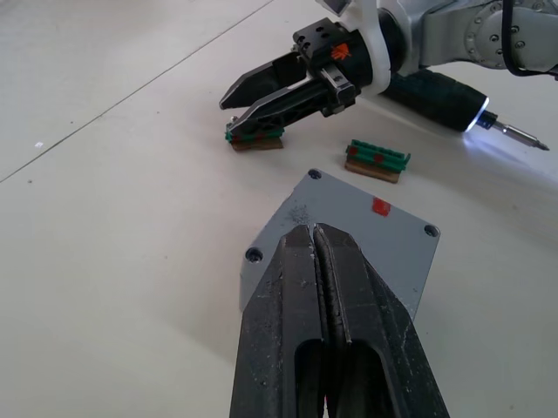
Estimate the distance from the camera to the electric screwdriver located at <436, 91>. [cm] Number only.
31.2
Work out how far the spot at pixel <246, 254> is from the camera's viewpoint. [cm] Number only.
15.4
For this image, determine the depth of the lid located at <375, 240>. [cm] Number only.
17.0
Could you check which is nearer to the camera, the spot at pixel <315, 211> or the spot at pixel <522, 69>?
spot at pixel <315, 211>
Where along the depth axis is the spot at pixel <307, 199>, counting from the camera in cm? Number only.
18.0
